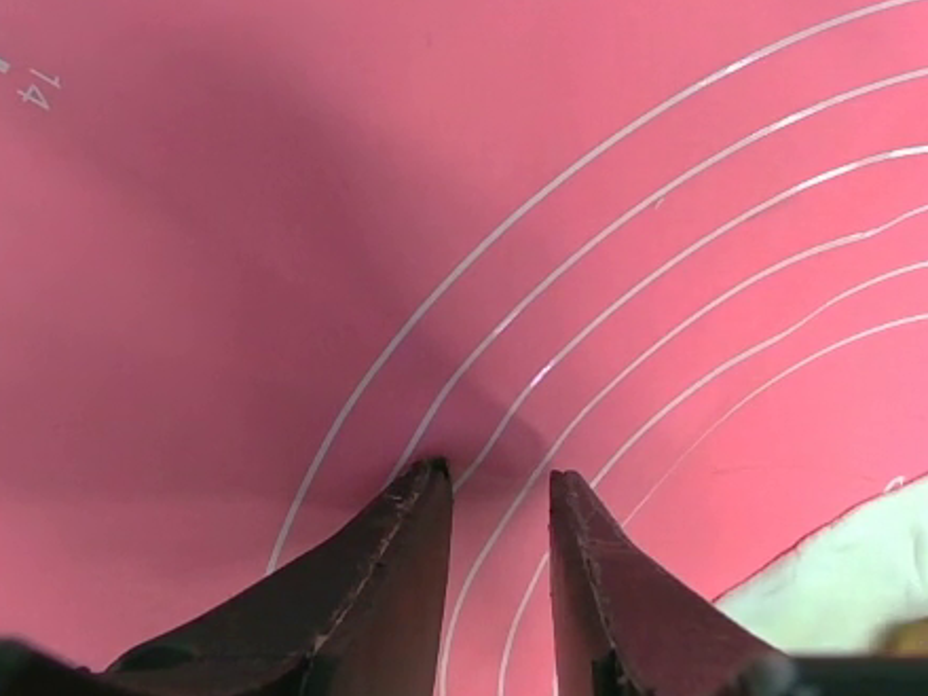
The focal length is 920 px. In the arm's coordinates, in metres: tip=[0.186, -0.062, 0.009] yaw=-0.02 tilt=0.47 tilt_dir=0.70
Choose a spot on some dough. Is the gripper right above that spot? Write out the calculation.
Dough: pixel (914, 536)
Spot straight below the gripper: (485, 469)
Offset right in the image ≈ 0.100 m
Offset up in the image ≈ -0.045 m
Image right, in the arm's axes = (cos(yaw), sin(yaw)) = (cos(-0.02), sin(-0.02)) = (1.000, -0.020)
Image up, in the arm's axes = (-sin(yaw), cos(yaw)) = (0.020, 1.000)
Move = offset right * image right + offset up * image up = 0.100 * (1.000, -0.020) + (-0.045) * (0.020, 1.000) = (0.099, -0.047) m
Target = tip + move = (0.186, -0.062) + (0.099, -0.047) = (0.285, -0.109) m
Length of the move = sqrt(0.099^2 + (-0.047)^2) = 0.110 m
Lined up (within 0.02 m)? 0.110 >= 0.02, so no
